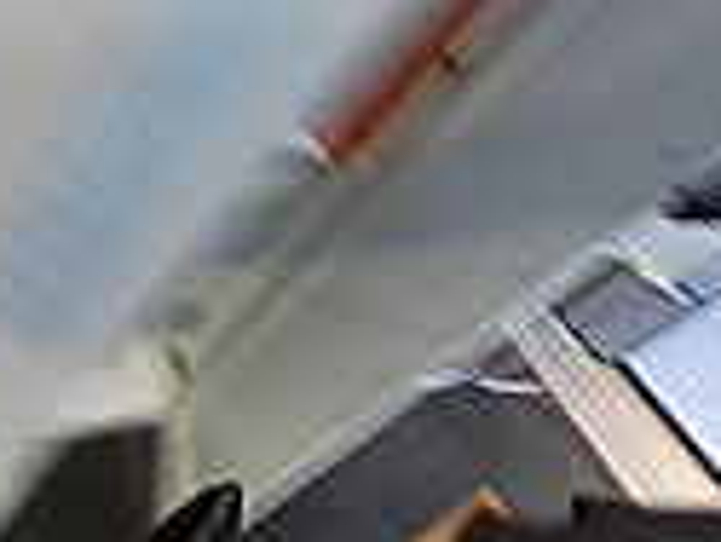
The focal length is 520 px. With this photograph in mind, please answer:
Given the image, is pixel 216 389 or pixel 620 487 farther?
pixel 620 487

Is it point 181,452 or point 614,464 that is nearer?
point 181,452

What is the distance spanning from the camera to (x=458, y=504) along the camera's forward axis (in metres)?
1.690

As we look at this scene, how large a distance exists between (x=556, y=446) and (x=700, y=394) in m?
1.413

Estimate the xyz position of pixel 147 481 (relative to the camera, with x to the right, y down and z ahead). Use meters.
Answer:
(-0.463, 0.459, 1.068)

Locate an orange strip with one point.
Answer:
(395, 89)

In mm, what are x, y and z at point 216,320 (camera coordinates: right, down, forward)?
(-309, 105, 1083)

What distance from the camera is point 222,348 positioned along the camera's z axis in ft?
3.557

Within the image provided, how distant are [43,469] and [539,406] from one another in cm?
219.8

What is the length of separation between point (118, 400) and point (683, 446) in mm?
3291

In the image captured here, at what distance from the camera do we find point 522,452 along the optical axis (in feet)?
7.086

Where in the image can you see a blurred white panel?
(43, 187)

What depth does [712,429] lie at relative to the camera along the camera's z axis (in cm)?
314.1

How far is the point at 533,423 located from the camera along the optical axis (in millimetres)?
2395

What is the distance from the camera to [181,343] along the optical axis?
1.124 meters

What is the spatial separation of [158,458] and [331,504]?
0.494 meters

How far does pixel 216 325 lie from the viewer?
3.554ft

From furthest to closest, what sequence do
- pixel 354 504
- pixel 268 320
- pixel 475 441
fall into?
pixel 475 441 → pixel 354 504 → pixel 268 320

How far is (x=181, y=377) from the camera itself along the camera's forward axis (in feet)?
3.701
